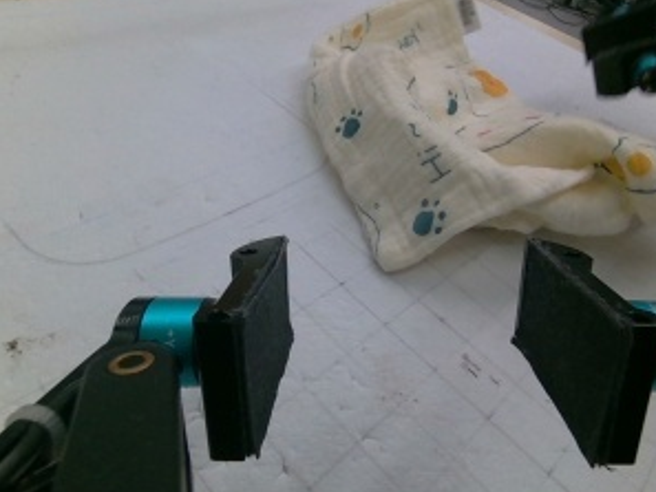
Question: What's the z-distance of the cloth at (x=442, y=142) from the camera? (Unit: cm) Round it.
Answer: Approximately 20 centimetres.

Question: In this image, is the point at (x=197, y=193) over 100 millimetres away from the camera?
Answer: yep

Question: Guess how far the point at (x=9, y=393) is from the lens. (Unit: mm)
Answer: Roughly 140 millimetres from the viewpoint.

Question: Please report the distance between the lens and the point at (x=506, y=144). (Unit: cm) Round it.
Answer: 23 centimetres from the camera.

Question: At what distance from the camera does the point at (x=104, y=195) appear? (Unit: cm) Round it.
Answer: Close to 20 centimetres.

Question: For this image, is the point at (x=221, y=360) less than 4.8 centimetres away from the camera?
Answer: nope

